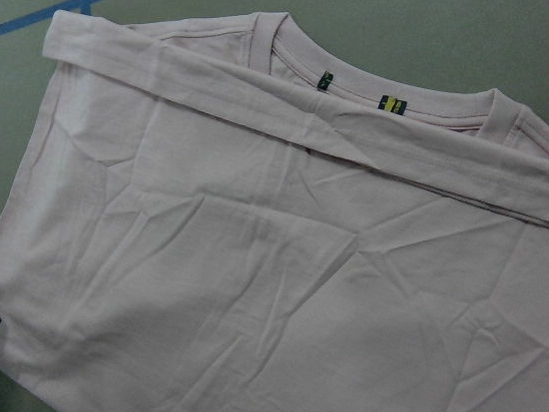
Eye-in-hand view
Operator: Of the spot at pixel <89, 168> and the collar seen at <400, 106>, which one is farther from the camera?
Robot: The spot at pixel <89, 168>.
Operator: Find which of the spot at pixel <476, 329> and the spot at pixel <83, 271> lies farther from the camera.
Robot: The spot at pixel <83, 271>.
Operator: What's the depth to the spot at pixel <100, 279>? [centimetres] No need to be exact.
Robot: Around 37 centimetres.
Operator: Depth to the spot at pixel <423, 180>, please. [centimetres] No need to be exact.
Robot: Around 30 centimetres.
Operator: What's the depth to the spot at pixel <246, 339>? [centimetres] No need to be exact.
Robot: Around 33 centimetres.
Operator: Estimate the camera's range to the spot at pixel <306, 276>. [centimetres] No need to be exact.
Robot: Around 32 centimetres.
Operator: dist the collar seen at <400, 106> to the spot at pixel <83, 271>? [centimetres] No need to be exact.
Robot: Around 27 centimetres.
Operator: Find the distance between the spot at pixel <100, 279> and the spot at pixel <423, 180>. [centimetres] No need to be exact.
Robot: Around 26 centimetres.
